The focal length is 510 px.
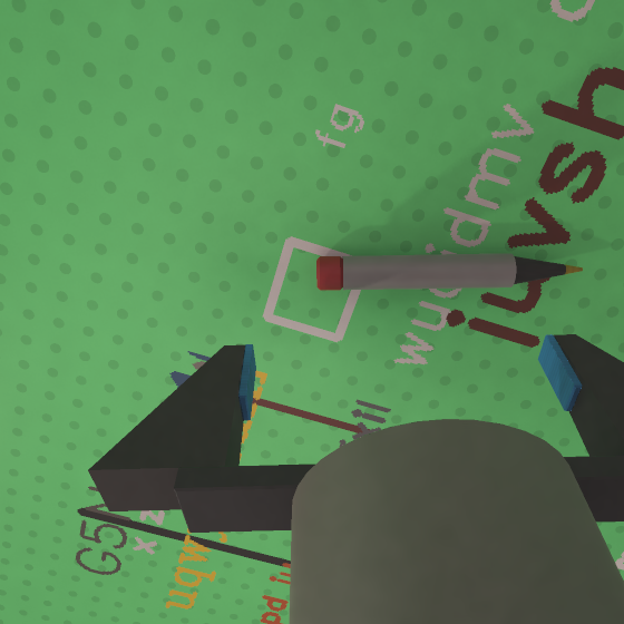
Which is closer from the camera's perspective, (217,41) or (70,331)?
(217,41)

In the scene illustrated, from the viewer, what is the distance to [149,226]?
16.9 centimetres

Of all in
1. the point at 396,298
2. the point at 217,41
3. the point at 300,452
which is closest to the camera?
the point at 217,41

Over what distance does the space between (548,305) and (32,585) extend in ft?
0.842

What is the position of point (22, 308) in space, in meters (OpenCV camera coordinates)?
(-0.103, -0.001, 0.182)

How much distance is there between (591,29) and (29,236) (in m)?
0.183

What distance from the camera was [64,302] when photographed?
0.180 meters

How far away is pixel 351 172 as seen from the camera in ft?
0.523

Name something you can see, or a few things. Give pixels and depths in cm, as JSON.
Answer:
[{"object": "marker", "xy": [432, 271], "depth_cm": 16.0}]

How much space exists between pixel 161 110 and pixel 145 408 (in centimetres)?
10.9

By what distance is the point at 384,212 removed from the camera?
0.538ft

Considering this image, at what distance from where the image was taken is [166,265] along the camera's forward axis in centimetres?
17.4

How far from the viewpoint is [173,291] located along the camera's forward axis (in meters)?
0.177

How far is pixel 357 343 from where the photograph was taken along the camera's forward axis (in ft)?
0.600

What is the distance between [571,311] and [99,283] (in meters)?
0.163

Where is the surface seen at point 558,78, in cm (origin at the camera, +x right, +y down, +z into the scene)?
(7.1, -6.7, 14.7)

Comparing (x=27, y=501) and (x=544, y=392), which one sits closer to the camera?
(x=544, y=392)

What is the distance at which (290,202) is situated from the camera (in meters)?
0.164
